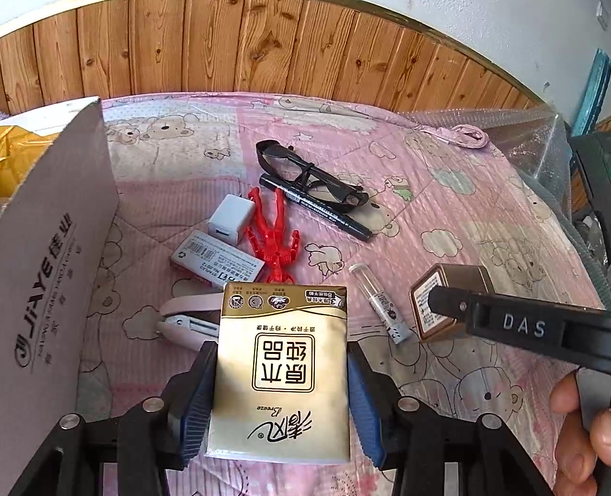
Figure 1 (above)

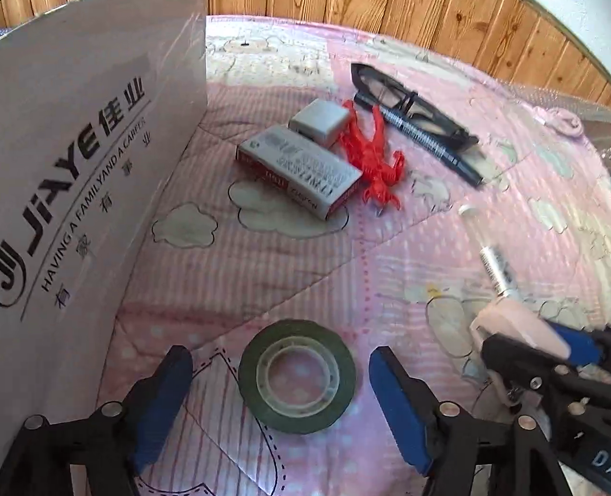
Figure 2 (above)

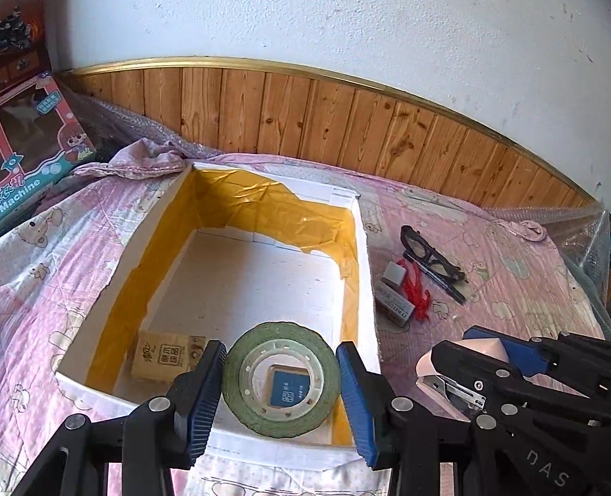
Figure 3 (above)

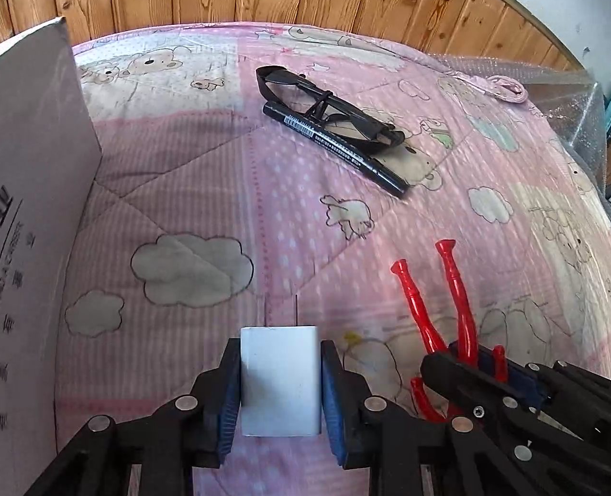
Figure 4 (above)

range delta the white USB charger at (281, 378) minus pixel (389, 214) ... -102 millimeters
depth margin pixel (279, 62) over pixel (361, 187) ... 93 millimeters
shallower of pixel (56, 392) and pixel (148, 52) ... pixel (56, 392)
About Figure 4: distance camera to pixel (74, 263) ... 134 millimeters
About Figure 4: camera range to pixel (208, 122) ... 216 millimeters
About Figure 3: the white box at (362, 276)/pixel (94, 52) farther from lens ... pixel (94, 52)
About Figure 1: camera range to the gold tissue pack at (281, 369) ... 101 millimeters
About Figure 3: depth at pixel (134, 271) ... 256 millimeters
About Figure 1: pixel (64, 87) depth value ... 328 millimeters
